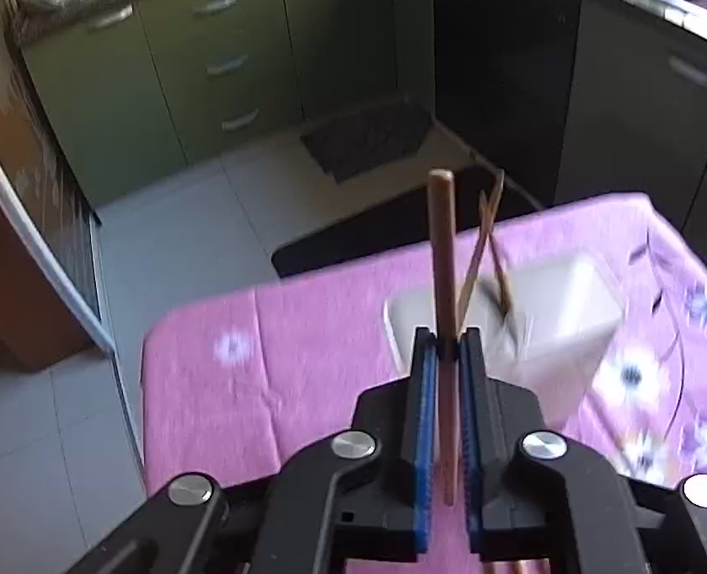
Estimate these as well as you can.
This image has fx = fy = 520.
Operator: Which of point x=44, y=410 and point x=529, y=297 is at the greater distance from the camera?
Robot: I think point x=44, y=410.
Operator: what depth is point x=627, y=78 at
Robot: I'd estimate 91.4cm.
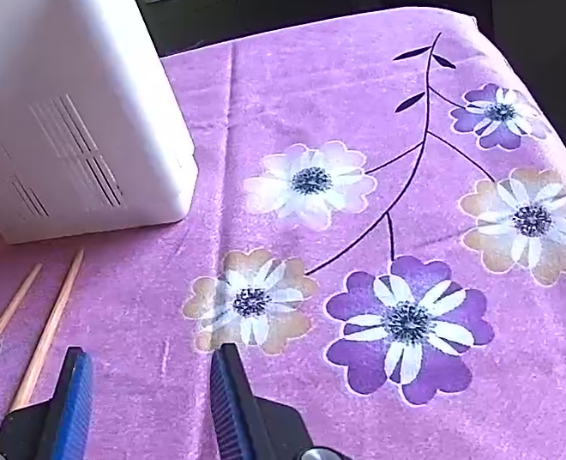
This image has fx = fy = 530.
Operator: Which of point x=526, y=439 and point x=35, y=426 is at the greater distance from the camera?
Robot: I think point x=526, y=439.
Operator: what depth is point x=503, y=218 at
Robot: I'd estimate 25.2cm.
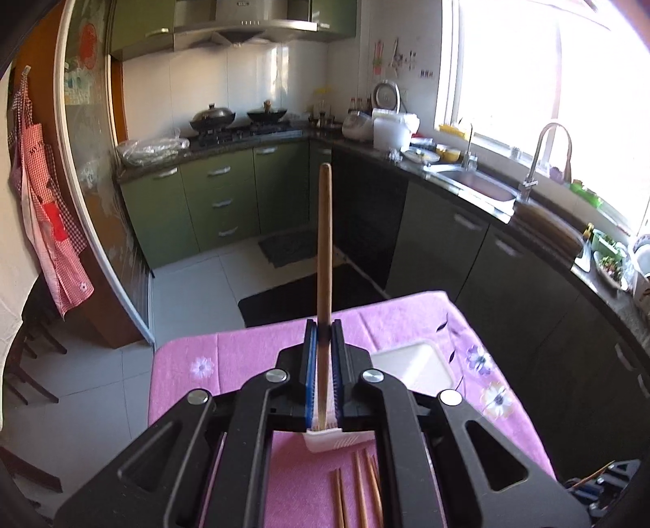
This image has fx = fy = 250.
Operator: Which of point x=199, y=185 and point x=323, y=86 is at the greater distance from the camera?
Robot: I think point x=323, y=86.
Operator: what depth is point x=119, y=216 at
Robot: I'd estimate 107.5cm.
